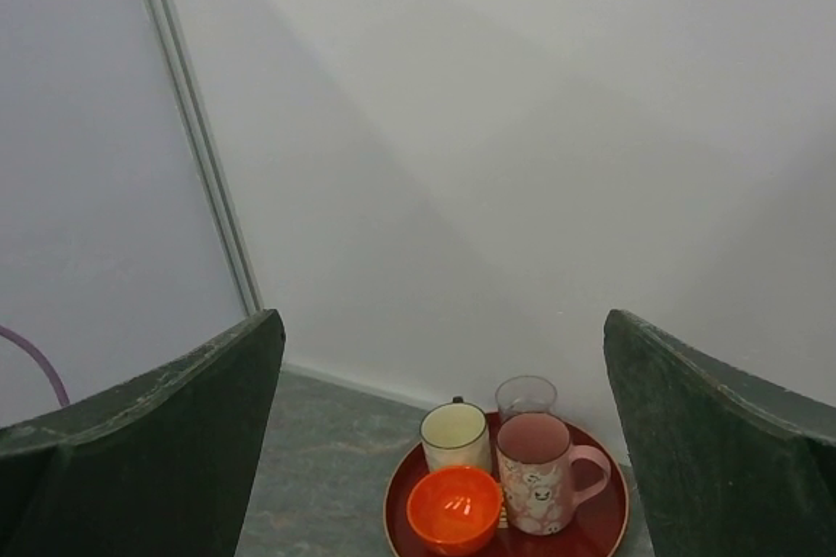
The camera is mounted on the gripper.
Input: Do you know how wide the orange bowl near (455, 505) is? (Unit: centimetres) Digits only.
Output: 10.8
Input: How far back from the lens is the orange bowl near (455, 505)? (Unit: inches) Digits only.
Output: 26.9
